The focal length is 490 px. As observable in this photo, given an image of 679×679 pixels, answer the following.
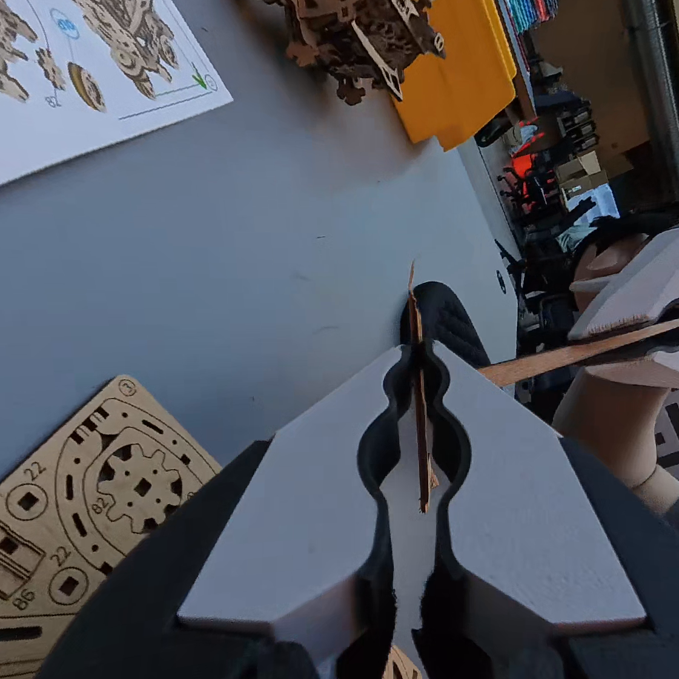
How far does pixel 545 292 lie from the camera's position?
416.1 cm

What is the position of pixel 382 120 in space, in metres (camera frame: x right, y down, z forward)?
(0.043, -0.178, 0.423)

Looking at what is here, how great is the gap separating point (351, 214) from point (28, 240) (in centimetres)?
20.0

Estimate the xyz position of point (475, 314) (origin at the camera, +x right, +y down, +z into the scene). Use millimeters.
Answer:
(144, -24, 483)

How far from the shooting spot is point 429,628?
21.8 centimetres

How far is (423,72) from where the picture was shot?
0.444 m

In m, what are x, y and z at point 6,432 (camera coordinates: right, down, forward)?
(-0.070, 0.021, 0.119)

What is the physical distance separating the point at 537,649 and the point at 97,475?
11.0 cm

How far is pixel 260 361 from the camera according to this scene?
195 millimetres

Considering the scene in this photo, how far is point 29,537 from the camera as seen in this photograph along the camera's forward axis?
11.2cm

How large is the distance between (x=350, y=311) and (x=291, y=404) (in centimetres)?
8.4

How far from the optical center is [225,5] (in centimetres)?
26.8

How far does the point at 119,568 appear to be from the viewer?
0.075 metres

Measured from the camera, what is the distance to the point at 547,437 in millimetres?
88

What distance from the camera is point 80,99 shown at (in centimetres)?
16.6
